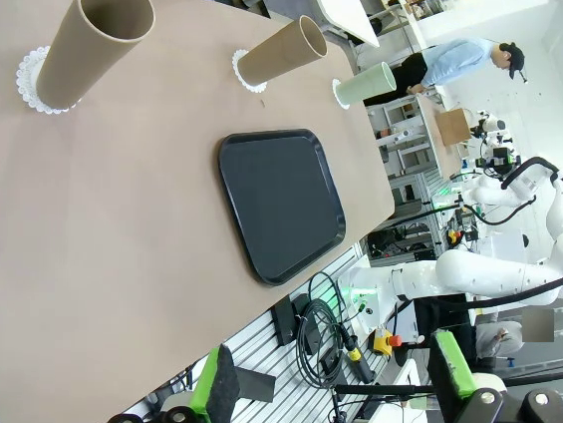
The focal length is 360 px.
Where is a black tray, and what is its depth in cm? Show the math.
Position in the image: (284, 201)
Edge pixels: (262, 133), (305, 266)
Size in pixels = sqrt((305 - 262)^2 + (266 - 133)^2) = 140 px
Real size: about 26.4 cm
Distance from the camera = focal length * real size / size in pixels = 360 * 26.4 / 140 = 67.9 cm
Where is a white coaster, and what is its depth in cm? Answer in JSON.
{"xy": [257, 89], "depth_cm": 67.2}
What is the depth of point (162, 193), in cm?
45.6
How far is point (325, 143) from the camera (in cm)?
85.8
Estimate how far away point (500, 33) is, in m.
3.442
